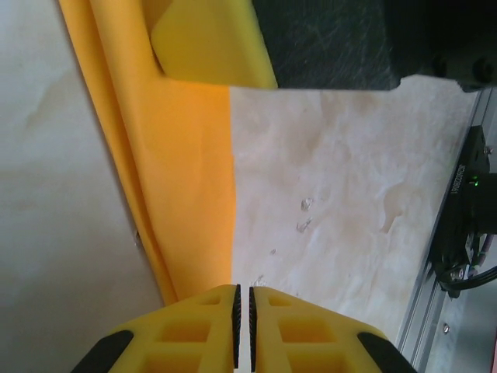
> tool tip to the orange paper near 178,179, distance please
1.8 in
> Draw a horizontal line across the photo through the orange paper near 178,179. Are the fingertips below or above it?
below
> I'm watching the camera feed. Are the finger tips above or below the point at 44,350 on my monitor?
above
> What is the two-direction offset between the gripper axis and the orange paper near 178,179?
left by 0.9 in / up by 1.2 in
